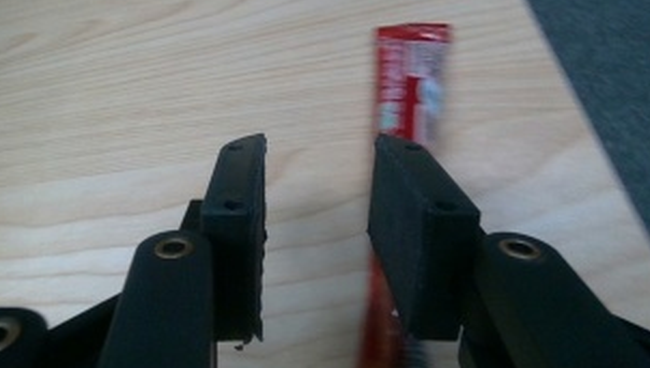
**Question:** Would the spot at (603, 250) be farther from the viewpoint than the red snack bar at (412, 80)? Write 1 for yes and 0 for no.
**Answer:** 0

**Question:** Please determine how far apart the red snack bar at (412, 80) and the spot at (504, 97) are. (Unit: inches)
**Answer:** About 1.2 in apart.

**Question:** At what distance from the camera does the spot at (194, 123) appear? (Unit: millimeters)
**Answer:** That's 175 mm.

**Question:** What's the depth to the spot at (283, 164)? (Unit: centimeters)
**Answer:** Roughly 16.0 cm from the viewpoint.

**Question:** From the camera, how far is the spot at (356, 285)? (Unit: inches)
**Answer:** Estimated at 5.4 in.

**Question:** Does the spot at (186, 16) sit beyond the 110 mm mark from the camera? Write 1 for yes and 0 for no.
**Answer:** 1

